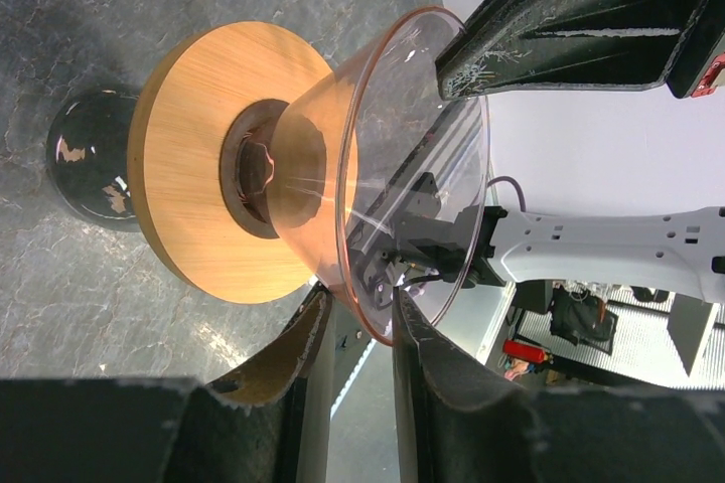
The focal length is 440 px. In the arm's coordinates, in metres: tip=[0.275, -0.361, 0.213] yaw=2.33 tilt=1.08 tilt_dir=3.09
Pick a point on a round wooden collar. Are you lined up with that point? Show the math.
Round wooden collar: pixel (246, 62)
Where the gripper would land if lowered vertically: (243, 266)
Error right in the picture ≈ 0.005 m
Error up in the picture ≈ 0.082 m
Picture right, in the arm's axes = (cos(yaw), sin(yaw)) = (cos(2.33), sin(2.33)) = (-0.688, 0.725)
Picture up, in the arm's axes = (-sin(yaw), cos(yaw)) = (-0.725, -0.688)
Move = error right × picture right + error up × picture up = 0.005 × (-0.688, 0.725) + 0.082 × (-0.725, -0.688) = (-0.063, -0.053) m
Goal = tip + move = (0.275, -0.361) + (-0.063, -0.053) = (0.212, -0.414) m
Distance to move = √((-0.063)² + (-0.053)²) = 0.082 m
Lined up (within 0.02 m)? 0.082 ≥ 0.02, so no
